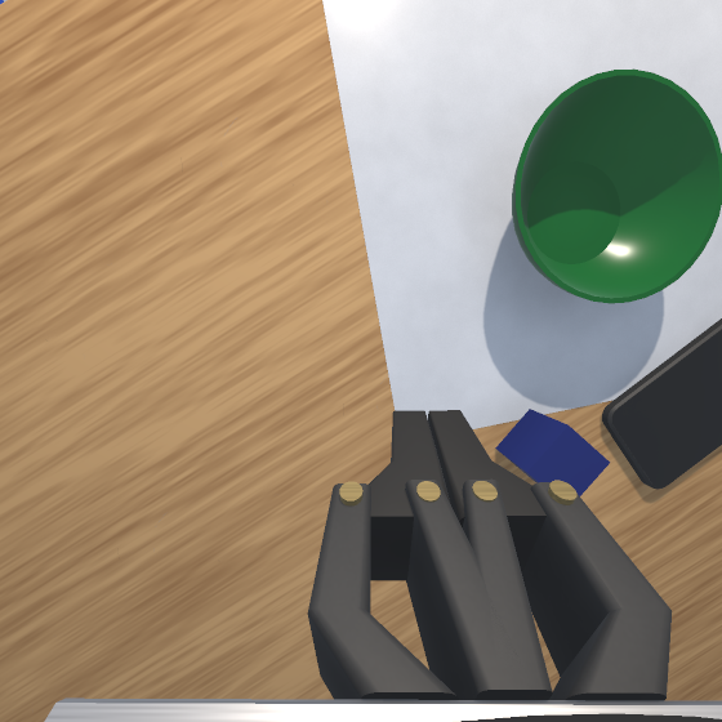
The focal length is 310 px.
true distance the bowl at (618, 187) to the phone at (672, 413)	16.2 cm
measured depth of pixel (356, 148)	19.4 cm
d(the cube at (552, 451), pixel (239, 622))	24.7 cm
